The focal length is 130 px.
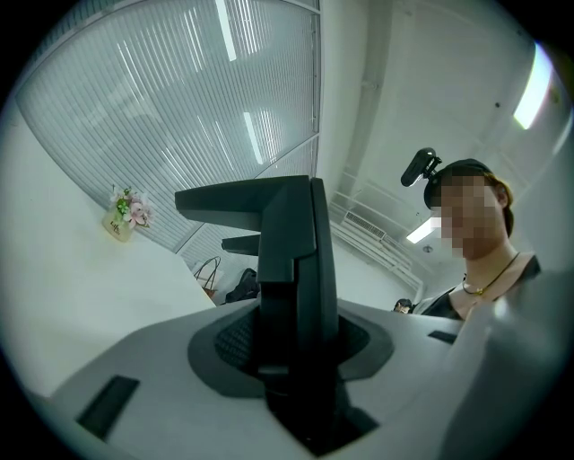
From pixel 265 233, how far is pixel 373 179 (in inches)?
102.82

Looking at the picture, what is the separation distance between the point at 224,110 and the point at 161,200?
518 millimetres

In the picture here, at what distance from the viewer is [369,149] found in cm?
171.4

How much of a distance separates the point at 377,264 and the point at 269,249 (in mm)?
3331

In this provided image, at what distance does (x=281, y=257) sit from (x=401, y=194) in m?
2.67

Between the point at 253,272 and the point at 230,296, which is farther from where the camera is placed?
the point at 253,272

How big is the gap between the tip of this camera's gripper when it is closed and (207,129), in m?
0.74

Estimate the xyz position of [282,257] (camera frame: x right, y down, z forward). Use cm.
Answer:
(-0.2, 1.7, 8.6)

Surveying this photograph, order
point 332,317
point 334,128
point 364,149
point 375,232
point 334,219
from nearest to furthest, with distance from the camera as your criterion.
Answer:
point 332,317, point 334,128, point 364,149, point 375,232, point 334,219

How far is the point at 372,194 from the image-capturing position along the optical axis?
2.24 metres

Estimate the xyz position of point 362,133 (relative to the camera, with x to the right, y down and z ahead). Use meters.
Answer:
(1.178, -1.495, 1.664)

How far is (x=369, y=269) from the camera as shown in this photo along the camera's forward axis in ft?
8.51

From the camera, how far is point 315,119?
102.2 cm

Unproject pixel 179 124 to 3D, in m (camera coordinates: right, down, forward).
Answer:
(-0.432, -0.430, 0.379)

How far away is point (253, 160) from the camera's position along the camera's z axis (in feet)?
2.66

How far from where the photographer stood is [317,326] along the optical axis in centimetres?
6.9

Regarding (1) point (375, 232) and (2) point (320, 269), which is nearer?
(2) point (320, 269)

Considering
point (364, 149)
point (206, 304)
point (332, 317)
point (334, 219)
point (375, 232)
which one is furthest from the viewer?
point (334, 219)

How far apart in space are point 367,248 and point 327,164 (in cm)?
181.6

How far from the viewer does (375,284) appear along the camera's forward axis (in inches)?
96.00

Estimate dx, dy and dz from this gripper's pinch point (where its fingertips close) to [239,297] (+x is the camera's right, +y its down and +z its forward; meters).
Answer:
(-0.397, 0.504, 0.906)

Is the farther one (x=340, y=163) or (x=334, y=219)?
(x=334, y=219)

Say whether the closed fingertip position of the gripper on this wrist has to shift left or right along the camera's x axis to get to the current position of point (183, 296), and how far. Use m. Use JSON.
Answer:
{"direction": "left", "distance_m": 0.410}

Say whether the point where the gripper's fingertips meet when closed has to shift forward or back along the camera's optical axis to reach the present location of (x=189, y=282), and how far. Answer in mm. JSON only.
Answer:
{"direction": "forward", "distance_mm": 435}

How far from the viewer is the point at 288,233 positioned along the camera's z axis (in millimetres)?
90

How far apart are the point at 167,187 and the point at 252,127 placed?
555mm

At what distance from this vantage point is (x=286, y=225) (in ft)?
0.30
